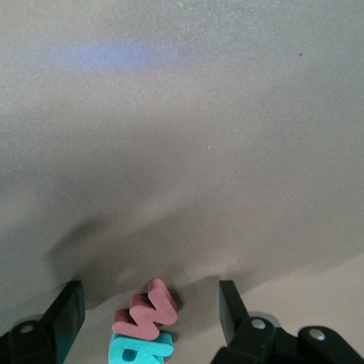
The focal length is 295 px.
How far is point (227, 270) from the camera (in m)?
0.156
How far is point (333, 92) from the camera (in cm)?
12.7
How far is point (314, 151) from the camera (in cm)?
13.6
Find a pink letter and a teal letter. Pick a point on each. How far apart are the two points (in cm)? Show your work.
Pink letter: at (146, 313), depth ~ 15.1 cm
Teal letter: at (140, 347), depth ~ 15.9 cm
Offset in the image plane ~ 2.3 cm
Depth offset = 15.9 - 15.1 = 0.8 cm
Straight-line distance = sqrt(offset in the image plane**2 + depth offset**2) = sqrt(2.3**2 + 0.8**2) = 2.4 cm
